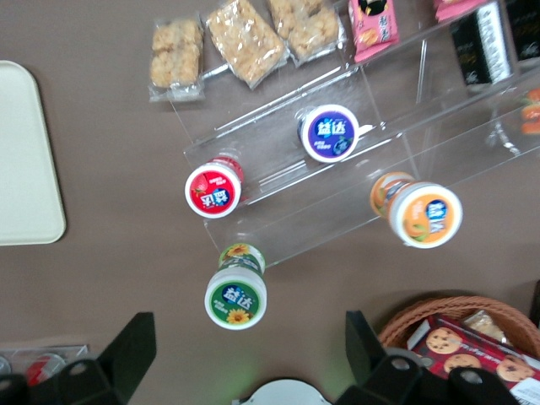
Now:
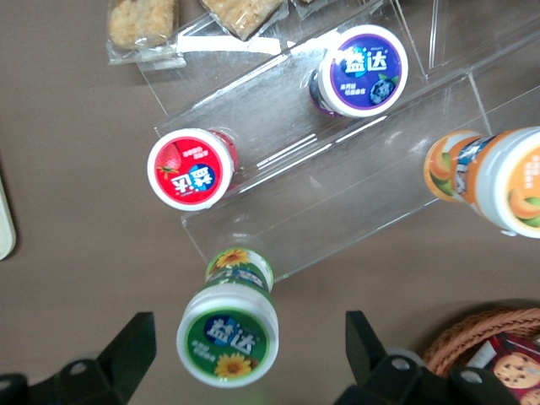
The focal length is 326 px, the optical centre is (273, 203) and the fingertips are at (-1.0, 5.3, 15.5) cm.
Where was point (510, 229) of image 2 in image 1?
[407, 242]
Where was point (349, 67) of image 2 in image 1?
[320, 130]
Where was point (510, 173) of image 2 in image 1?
[404, 210]
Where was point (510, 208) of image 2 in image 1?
[405, 230]
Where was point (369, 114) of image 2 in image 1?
[333, 161]
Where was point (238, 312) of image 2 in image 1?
[243, 284]
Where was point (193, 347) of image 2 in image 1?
[214, 304]
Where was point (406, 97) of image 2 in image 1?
[360, 147]
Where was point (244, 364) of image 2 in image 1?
[244, 316]
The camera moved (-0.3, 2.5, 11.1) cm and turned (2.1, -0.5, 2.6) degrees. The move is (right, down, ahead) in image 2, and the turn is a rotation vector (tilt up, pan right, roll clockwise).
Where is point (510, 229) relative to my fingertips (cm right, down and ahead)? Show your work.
In image 1: (407, 242)
Lens distortion: small
Without the rotation = (407, 242) rotated by (-2.1, 0.5, -2.6) degrees = (413, 248)
Parallax in x = 413 - 510 = -97 px
Pixels from centre = 413 - 273 = 140 px
Depth = (focal length * move right - pixels from centre * move ahead) / parallax = (326 * (-0.3) - 140 * 11.1) / (-97) = (-97.8 - 1554) / (-97) = -1651.8 / (-97) = 17.0 cm
Right of the camera = (x - centre x) * depth / focal length = (510 - 273) * 17.0 / 326 = 12.4 cm
Down from the camera = (y - centre y) * depth / focal length = (229 - 203) * 17.0 / 326 = 1.4 cm
Offset = (right, down, depth) - fingertips = (12.4, 1.4, 17.0) - (-1.0, 5.3, 15.5) = (13.4, -3.9, 1.5) cm
Would closing now pinch that exact spot? no
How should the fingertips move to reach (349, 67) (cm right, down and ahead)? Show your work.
In image 1: (320, 130)
Lens distortion: small
Without the rotation = (320, 130) rotated by (-2.1, 0.5, -2.6) degrees = (319, 140)
Parallax in y = 140 - 67 = 73 px
Pixels from centre = 140 - 203 = -63 px
Depth = (focal length * move down - pixels from centre * move ahead) / parallax = (326 * 2.5 - (-63) * 11.1) / 73 = (815 - (-699.3)) / 73 = 1514.3 / 73 = 20.7 cm
Right of the camera = (x - centre x) * depth / focal length = (349 - 273) * 20.7 / 326 = 4.8 cm
Down from the camera = (y - centre y) * depth / focal length = (67 - 203) * 20.7 / 326 = -8.6 cm
Offset = (right, down, depth) - fingertips = (4.8, -8.6, 20.7) - (-1.0, 5.3, 15.5) = (5.8, -13.9, 5.2) cm
Would closing now pinch that exact spot? no
